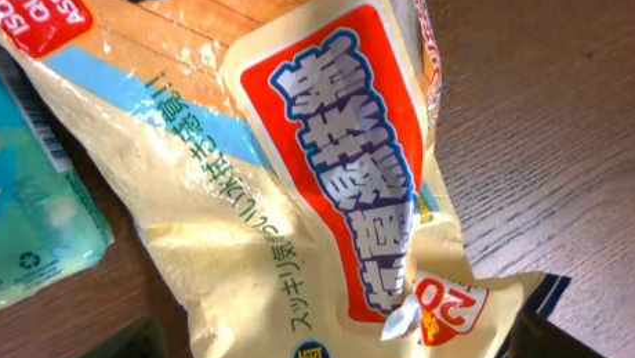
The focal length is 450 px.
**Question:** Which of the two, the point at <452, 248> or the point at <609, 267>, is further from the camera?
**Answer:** The point at <609, 267>.

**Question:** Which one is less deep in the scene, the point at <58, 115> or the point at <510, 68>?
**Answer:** The point at <58, 115>.

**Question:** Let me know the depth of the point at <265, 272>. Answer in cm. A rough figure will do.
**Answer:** 14 cm.

